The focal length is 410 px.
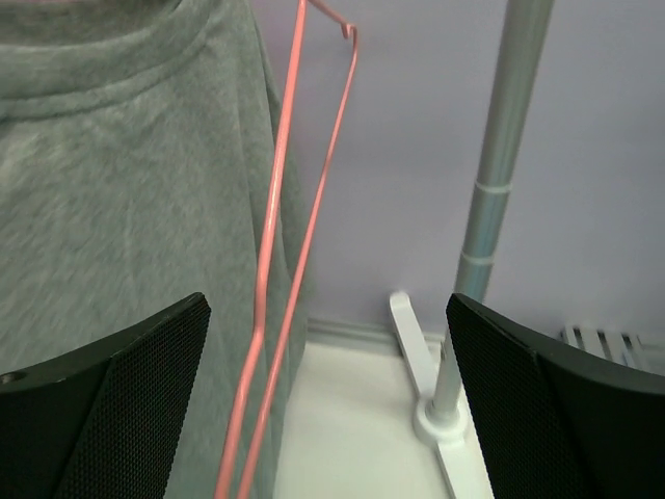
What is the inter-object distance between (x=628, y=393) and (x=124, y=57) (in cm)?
21.8

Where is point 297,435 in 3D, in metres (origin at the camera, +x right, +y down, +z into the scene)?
(-0.040, 0.203, 0.450)

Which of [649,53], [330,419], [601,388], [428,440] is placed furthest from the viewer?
[330,419]

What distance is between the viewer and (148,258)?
0.699ft

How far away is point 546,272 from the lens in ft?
1.63

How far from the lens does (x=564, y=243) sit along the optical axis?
0.47 m

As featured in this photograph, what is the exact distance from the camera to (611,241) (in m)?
0.45

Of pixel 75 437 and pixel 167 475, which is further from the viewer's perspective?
pixel 167 475

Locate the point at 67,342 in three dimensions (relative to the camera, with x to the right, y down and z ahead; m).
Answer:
(-0.108, 0.036, 0.163)

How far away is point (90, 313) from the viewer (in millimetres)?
175

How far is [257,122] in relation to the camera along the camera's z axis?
0.33 meters

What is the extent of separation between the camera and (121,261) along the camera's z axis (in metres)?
0.19

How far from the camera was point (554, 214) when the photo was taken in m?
0.45

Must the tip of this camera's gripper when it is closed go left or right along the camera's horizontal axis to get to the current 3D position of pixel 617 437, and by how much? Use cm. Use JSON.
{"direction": "right", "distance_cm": 4.7}

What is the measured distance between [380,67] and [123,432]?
388 millimetres

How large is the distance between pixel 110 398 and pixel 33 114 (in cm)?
12.0

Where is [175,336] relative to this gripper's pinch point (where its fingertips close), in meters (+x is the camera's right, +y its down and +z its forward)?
(-0.045, 0.005, -0.031)

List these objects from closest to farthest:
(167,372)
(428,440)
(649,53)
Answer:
(167,372) < (649,53) < (428,440)

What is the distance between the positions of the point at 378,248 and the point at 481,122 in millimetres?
200

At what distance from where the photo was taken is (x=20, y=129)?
5.59 inches

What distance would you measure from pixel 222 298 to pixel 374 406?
0.27 meters

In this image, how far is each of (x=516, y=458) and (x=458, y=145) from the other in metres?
0.38

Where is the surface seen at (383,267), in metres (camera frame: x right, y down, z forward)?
(0.068, 0.020, 0.549)

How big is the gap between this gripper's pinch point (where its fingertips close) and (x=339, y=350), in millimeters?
402

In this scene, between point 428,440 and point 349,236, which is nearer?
point 428,440

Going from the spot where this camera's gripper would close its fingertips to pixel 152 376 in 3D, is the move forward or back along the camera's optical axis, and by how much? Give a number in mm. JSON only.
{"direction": "back", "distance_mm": 45}
